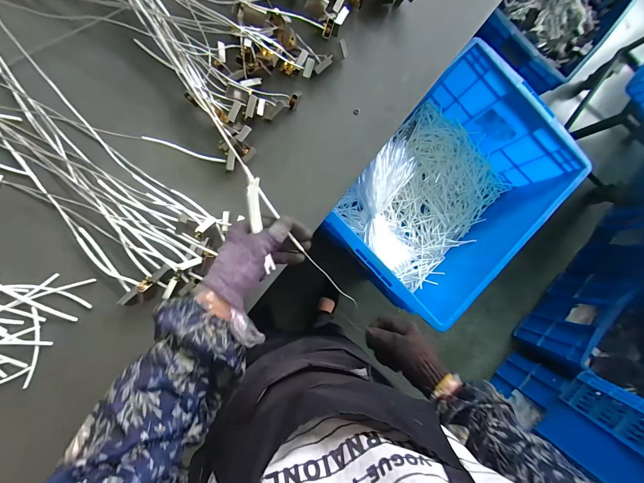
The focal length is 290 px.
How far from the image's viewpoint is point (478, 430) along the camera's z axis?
0.36 meters

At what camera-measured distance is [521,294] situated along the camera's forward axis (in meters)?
1.15

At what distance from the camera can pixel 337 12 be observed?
47.6cm

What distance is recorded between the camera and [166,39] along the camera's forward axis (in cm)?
44.4

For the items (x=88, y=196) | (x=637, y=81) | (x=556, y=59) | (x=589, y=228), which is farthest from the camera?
(x=589, y=228)

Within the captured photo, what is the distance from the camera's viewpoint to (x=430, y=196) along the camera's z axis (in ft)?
2.69

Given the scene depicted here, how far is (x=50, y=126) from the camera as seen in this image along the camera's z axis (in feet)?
1.44

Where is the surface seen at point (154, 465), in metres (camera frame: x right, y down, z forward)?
(-0.155, 0.207, 0.268)

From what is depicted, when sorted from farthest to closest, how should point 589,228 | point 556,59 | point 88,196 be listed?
1. point 589,228
2. point 556,59
3. point 88,196

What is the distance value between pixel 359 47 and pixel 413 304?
500 millimetres

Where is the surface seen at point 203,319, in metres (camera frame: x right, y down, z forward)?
(-0.126, 0.083, 0.309)

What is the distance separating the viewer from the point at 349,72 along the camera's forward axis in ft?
1.67

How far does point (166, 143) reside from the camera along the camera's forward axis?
17.94 inches

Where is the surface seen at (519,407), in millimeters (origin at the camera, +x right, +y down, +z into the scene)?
(680, 572, 1000)

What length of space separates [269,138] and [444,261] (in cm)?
56.3

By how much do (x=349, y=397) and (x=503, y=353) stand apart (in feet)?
3.52

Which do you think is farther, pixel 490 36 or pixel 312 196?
pixel 490 36

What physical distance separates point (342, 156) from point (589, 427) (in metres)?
1.00

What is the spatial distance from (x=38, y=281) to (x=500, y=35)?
4.590ft

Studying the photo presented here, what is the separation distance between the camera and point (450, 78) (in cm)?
74.0

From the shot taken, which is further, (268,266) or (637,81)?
(637,81)

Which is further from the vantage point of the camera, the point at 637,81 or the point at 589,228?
the point at 589,228

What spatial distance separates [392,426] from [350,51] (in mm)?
555
